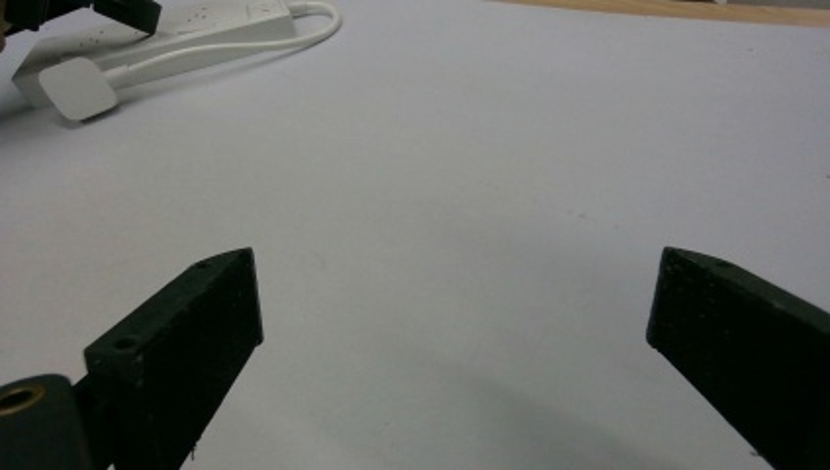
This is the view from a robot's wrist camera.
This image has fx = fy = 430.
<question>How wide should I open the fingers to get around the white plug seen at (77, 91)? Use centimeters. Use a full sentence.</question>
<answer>A gripper closing on the white plug seen at (77, 91) needs an opening of about 3.7 centimeters.</answer>
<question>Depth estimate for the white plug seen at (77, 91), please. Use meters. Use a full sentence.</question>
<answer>From where the picture was taken, the white plug seen at (77, 91) is about 0.298 meters away.</answer>
